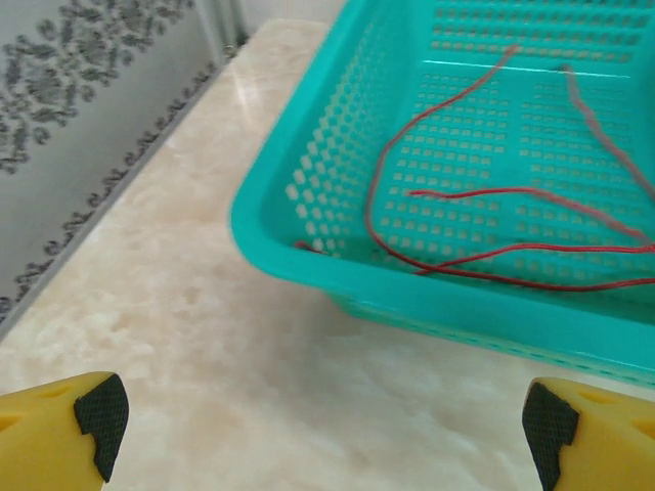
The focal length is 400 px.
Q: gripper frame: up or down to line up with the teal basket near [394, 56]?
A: up
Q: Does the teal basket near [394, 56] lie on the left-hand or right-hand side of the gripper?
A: right
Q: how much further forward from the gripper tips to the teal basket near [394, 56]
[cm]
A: 29.9 cm
